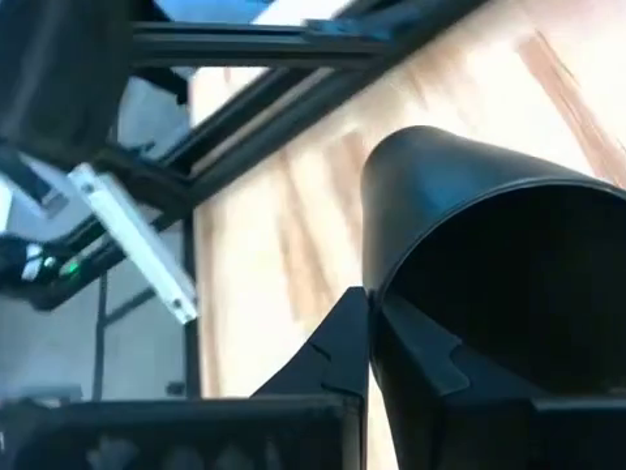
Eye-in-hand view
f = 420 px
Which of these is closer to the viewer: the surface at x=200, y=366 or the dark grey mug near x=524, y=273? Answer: The dark grey mug near x=524, y=273
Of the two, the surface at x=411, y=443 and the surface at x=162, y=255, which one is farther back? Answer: The surface at x=162, y=255
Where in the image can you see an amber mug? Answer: No amber mug in view
